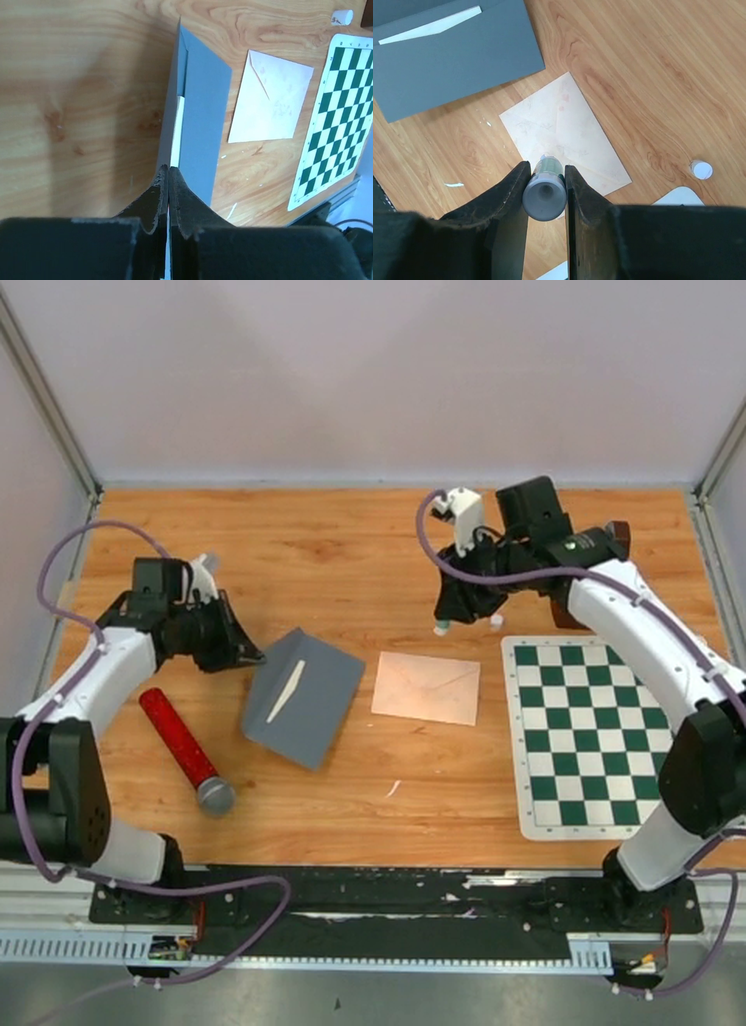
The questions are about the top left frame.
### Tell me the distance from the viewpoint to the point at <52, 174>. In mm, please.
195mm

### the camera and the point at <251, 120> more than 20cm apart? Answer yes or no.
Yes

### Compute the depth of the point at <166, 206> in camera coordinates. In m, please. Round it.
0.09m

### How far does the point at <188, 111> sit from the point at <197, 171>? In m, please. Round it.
0.07m

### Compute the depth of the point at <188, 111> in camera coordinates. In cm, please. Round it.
21cm

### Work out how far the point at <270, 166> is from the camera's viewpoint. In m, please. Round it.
0.42m

